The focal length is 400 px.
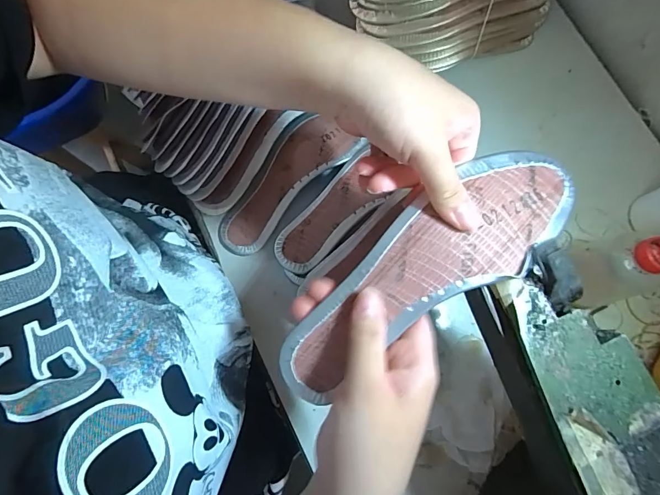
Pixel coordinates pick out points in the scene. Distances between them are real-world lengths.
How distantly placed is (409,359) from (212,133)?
0.321 metres

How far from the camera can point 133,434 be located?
7.58 inches

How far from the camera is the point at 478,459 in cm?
39.0

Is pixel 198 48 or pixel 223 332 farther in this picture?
pixel 223 332

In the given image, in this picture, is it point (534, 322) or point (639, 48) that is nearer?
point (534, 322)

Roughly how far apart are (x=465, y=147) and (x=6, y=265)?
253 mm

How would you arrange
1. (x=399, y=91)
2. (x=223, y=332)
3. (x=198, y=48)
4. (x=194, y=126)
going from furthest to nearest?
1. (x=194, y=126)
2. (x=223, y=332)
3. (x=198, y=48)
4. (x=399, y=91)

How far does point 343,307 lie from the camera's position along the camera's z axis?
10.36 inches

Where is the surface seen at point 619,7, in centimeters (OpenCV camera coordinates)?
(32.1, -26.6, 44.4)

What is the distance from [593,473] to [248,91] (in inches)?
12.05

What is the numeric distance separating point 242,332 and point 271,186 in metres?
0.171

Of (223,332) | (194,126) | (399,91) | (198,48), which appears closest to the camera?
(399,91)

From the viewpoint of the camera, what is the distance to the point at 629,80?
0.473 m

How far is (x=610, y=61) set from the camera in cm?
48.4

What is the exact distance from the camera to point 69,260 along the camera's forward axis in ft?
0.692

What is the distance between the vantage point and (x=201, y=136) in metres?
0.433

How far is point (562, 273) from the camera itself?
24.2 cm

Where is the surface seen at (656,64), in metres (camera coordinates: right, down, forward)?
(0.357, -0.200, 0.437)

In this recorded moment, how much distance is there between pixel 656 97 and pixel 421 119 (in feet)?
1.354

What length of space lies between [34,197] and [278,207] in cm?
25.4

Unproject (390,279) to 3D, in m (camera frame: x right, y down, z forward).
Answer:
(0.039, 0.021, 0.256)

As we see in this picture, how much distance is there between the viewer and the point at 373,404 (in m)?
0.218

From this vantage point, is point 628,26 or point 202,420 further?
point 628,26
